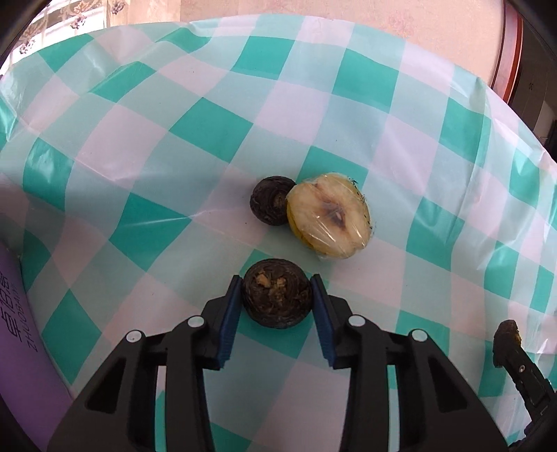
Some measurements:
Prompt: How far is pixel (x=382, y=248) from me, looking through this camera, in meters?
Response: 0.161 m

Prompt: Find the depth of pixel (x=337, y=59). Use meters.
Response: 0.155 m

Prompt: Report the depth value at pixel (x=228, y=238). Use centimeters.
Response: 15.4 cm

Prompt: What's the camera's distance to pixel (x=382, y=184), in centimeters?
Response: 17.3 cm

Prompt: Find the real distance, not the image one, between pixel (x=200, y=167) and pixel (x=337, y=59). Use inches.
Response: 6.5 in

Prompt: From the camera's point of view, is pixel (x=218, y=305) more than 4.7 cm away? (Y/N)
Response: Y

